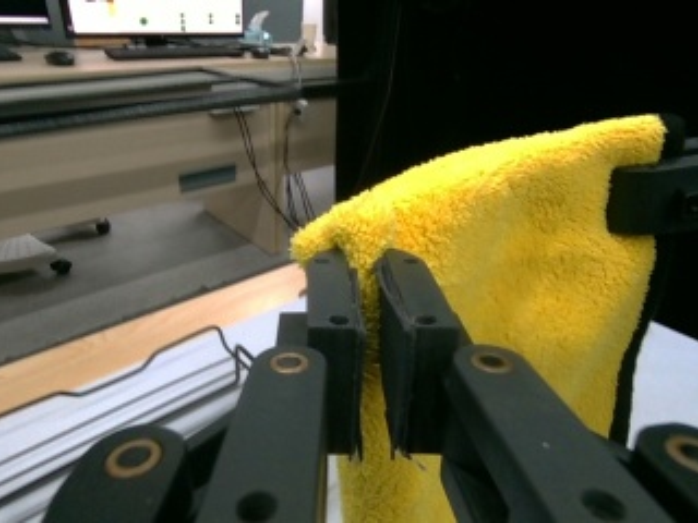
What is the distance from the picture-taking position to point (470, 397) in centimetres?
6.8

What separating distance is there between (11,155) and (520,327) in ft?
4.563

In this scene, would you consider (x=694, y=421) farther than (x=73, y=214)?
No

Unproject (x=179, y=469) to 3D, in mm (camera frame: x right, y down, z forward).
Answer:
(-20, 25, 56)

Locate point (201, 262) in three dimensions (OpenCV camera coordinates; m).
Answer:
(-0.573, 0.004, 1.800)

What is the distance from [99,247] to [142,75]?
2.769 feet

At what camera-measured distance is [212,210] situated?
215.5 centimetres

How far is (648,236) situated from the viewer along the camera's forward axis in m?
0.169

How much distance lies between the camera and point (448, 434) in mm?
80

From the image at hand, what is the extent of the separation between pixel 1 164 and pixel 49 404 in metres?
1.065

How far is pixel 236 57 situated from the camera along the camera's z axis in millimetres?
1562

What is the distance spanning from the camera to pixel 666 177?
0.156 m

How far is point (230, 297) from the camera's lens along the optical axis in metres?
0.568

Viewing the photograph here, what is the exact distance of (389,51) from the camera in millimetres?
1418

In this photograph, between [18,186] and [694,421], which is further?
[18,186]

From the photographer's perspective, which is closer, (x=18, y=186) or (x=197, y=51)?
(x=18, y=186)

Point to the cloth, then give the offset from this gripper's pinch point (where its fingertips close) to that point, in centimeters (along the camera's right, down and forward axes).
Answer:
[507,282], offset (5.2, -0.1, 5.0)
